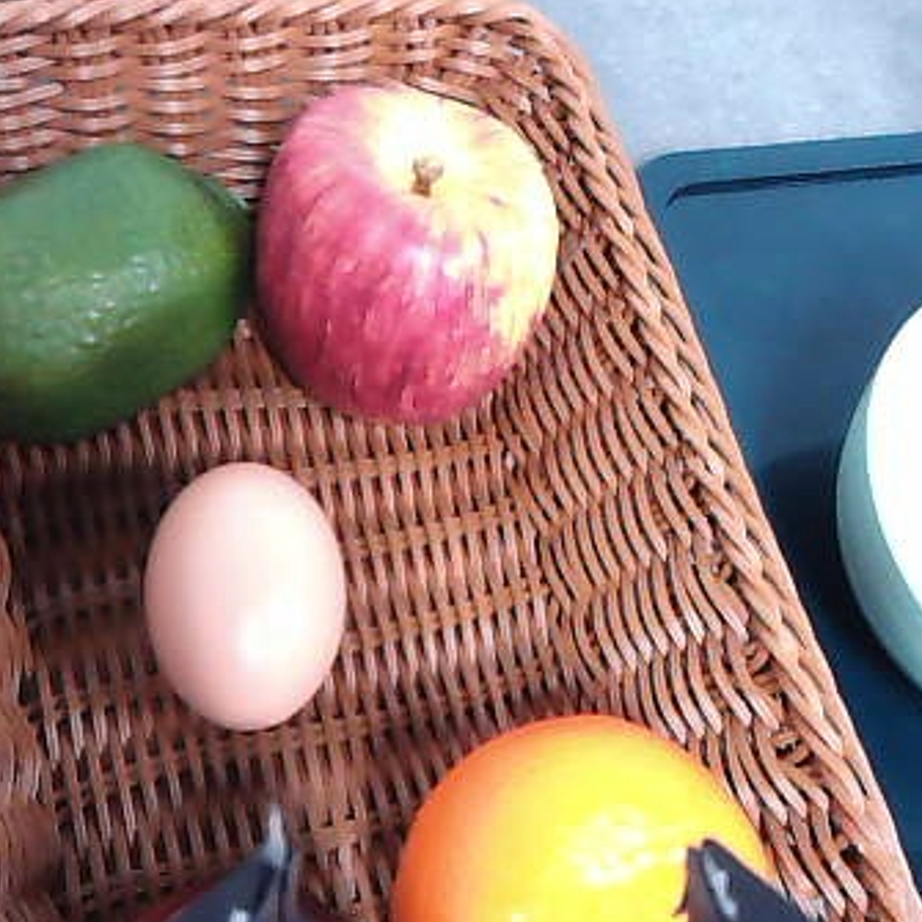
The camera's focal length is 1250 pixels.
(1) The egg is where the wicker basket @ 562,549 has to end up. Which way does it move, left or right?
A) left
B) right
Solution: A
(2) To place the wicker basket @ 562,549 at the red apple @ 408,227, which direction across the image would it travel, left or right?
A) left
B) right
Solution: A
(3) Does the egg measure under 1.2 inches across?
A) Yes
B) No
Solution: B
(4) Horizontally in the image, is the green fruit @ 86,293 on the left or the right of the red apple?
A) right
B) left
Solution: B
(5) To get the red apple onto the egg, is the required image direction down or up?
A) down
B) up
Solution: A
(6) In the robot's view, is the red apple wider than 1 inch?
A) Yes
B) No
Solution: A
